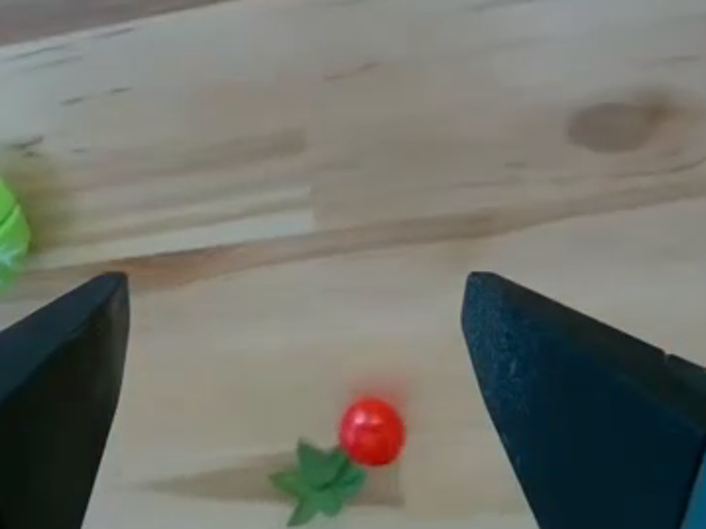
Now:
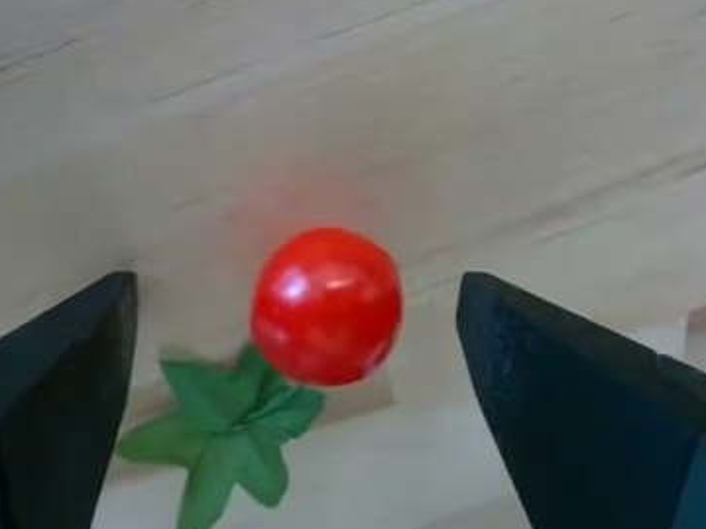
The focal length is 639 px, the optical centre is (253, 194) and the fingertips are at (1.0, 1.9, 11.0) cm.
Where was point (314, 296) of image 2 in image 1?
[366, 422]
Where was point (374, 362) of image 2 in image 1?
[391, 458]
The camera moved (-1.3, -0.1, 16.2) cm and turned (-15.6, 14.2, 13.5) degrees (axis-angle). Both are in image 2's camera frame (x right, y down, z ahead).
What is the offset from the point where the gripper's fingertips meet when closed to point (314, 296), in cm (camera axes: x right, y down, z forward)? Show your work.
In image 1: (366, 422)
Lens distortion: too large to triangulate
Estimated depth ≈ 9.7 cm
Right of the camera = (x - centre x) × depth / focal length = (314 - 253) × 9.7 / 639 = 0.9 cm
Down from the camera = (y - centre y) × depth / focal length = (296 - 194) × 9.7 / 639 = 1.5 cm
From the fingertips = (right, down, depth) - fingertips = (0.9, 1.5, 9.7) - (1.0, 1.9, 11.0) = (-0.1, -0.4, -1.3) cm
If I closed now, would that point be between the fingertips? yes
